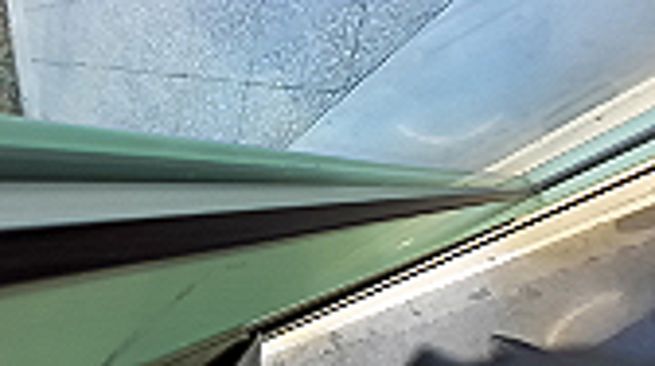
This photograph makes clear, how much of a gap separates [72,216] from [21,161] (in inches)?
1.22

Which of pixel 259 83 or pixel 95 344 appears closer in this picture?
pixel 95 344

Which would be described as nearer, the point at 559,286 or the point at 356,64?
the point at 559,286

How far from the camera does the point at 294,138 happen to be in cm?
115.0

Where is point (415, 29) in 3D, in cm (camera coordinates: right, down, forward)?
(23.1, -40.4, 92.2)

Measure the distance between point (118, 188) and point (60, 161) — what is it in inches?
0.91

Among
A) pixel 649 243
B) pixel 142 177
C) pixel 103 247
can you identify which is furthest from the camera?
pixel 649 243

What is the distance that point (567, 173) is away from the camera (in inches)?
27.66

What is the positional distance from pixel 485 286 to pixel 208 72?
1.105 m

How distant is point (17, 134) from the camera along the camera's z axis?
5.16 inches

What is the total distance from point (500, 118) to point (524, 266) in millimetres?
378

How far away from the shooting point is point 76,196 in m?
0.137

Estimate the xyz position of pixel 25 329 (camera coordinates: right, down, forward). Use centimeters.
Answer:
(-11.2, 5.5, 13.1)

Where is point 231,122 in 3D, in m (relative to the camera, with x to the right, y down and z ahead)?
(-0.332, -0.213, 1.238)

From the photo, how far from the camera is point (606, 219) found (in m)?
0.787

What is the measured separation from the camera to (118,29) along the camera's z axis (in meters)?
1.416

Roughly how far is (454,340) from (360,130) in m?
0.662

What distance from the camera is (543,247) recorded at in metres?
0.862

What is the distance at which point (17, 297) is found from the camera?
116mm

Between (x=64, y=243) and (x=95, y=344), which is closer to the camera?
(x=64, y=243)

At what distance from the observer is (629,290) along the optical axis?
2.499ft

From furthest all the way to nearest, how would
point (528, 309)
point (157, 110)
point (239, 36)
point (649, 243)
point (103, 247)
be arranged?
point (157, 110)
point (239, 36)
point (528, 309)
point (649, 243)
point (103, 247)

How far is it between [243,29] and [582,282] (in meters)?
1.154
